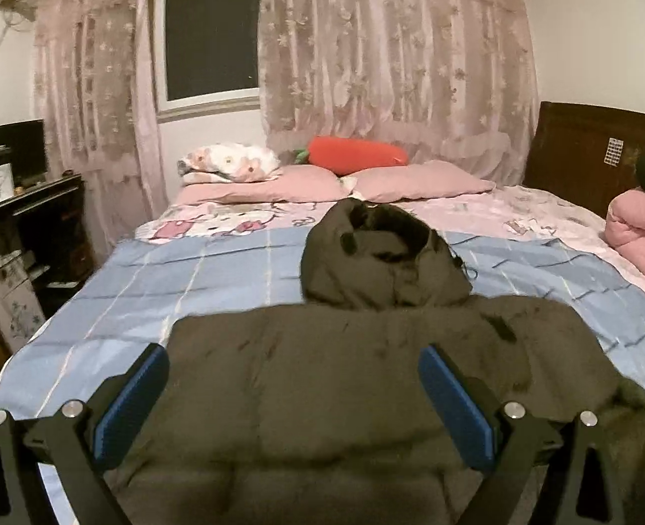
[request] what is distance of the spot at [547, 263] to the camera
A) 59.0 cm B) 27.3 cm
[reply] A
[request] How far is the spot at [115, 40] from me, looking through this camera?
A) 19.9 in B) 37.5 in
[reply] B
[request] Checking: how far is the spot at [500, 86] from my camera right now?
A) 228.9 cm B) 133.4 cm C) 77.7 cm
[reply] B
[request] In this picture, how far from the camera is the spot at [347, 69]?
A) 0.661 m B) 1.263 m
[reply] B
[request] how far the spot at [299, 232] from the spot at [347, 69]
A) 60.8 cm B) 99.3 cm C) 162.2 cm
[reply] B
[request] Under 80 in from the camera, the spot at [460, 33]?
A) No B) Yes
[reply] B
